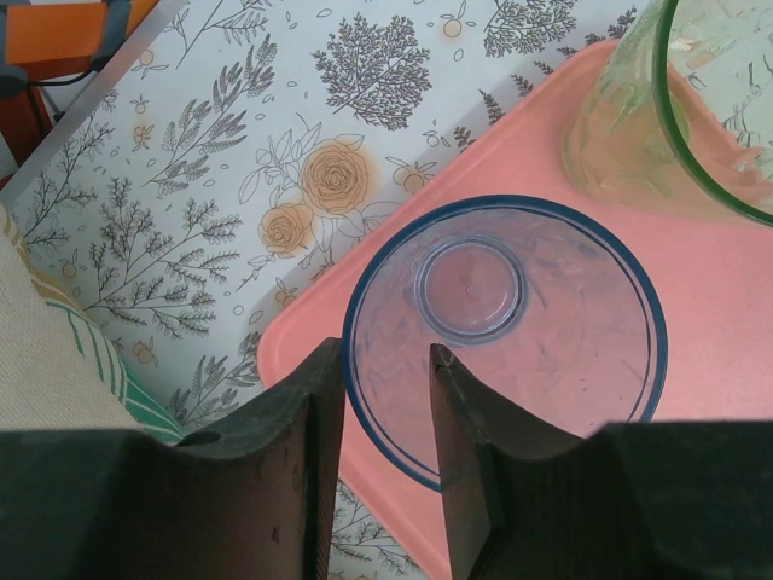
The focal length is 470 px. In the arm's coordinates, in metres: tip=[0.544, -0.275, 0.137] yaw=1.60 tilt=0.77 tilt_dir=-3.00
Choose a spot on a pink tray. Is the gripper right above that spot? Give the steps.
Pink tray: at (709, 271)
Spot straight below the gripper: (411, 302)
Gap right in the picture ≈ 0.156 m
Gap up in the picture ≈ 0.018 m
Picture right, in the arm's axes = (cos(yaw), sin(yaw)) = (cos(1.60), sin(1.60)) = (-0.029, 1.000)
Picture up, in the arm's axes = (-sin(yaw), cos(yaw)) = (-1.000, -0.029)
Move = gap right × picture right + gap up × picture up = 0.156 × (-0.029, 1.000) + 0.018 × (-1.000, -0.029) = (-0.023, 0.155) m
Goal = tip + move = (0.544, -0.275) + (-0.023, 0.155) = (0.521, -0.120) m
Distance to move = √((-0.023)² + 0.155²) = 0.157 m
Lined up (within 0.02 m)? 0.157 ≥ 0.02, so no
